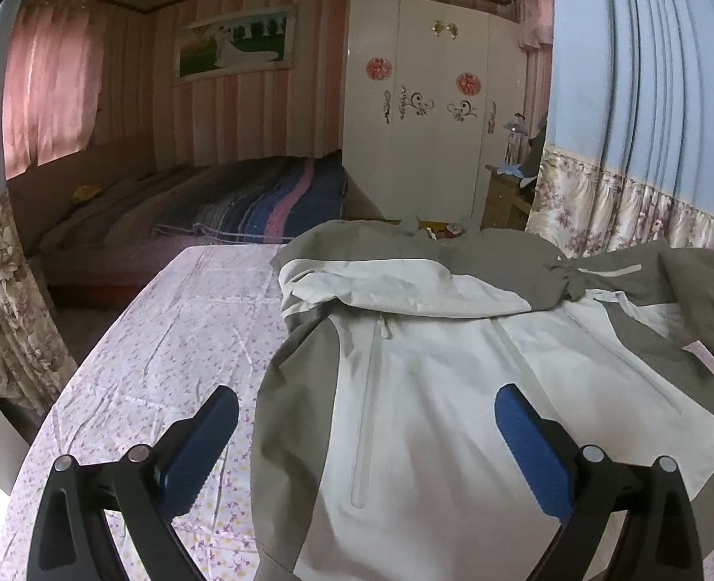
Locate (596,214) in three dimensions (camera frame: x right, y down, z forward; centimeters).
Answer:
(53.8, -17.8, 54.1)

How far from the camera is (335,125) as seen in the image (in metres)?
2.785

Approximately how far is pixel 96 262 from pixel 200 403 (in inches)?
66.11

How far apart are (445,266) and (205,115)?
328.7cm

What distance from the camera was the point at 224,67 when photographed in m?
2.368

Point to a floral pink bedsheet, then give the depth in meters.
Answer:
[187, 341], 0.325 meters

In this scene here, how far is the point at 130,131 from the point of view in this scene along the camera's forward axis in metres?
2.282

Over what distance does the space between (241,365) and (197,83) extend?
11.276 feet

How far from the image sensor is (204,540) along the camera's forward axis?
14.6cm

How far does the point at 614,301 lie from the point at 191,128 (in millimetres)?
3607

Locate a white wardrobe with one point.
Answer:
(430, 118)

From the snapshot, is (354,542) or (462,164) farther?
(462,164)

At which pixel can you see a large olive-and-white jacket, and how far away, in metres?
(446, 382), 0.266 metres

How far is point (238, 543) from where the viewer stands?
15.0cm

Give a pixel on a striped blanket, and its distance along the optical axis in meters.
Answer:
[263,199], 1.513 meters

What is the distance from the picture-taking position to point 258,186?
177.6cm

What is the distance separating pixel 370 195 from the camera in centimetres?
261.1

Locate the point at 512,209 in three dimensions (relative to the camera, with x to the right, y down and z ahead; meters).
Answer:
(0.949, -0.507, 1.718)

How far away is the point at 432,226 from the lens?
2.744 metres

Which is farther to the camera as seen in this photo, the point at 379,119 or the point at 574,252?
the point at 379,119

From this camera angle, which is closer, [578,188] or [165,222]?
[578,188]
